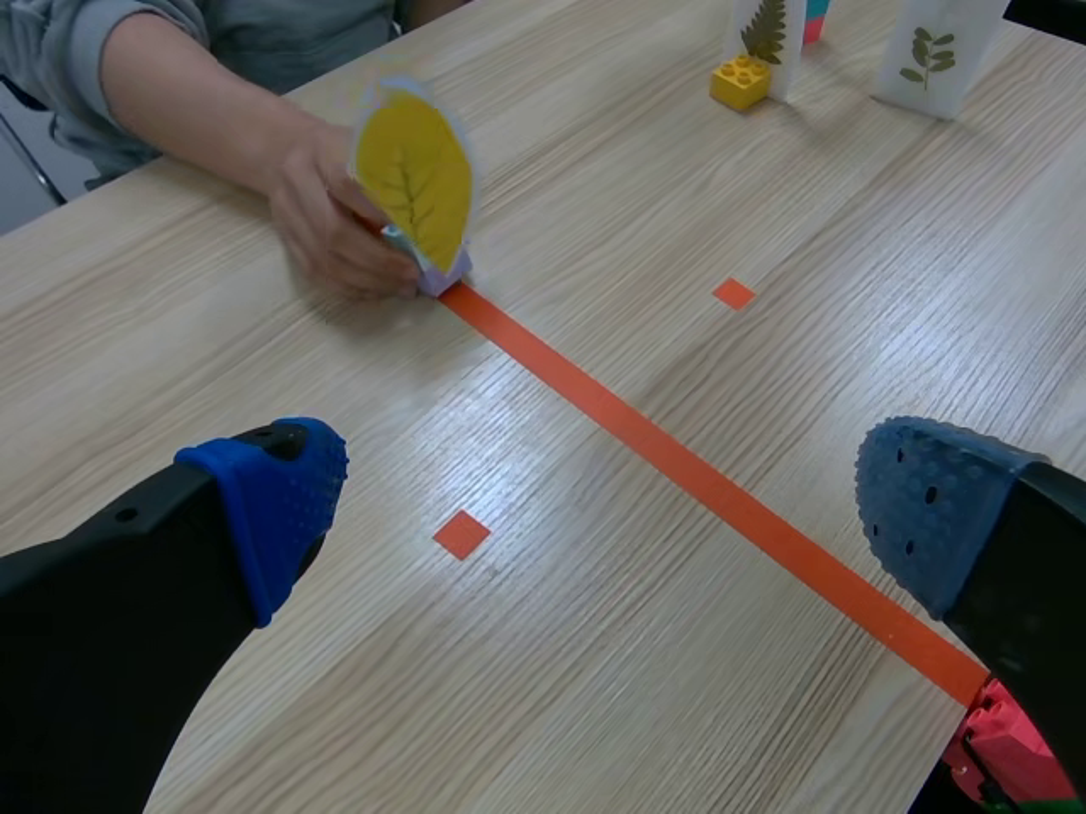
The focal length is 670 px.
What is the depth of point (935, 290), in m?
0.399
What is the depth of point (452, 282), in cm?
40.7
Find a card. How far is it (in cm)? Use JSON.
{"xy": [413, 180], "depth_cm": 31.6}
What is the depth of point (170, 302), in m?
0.411
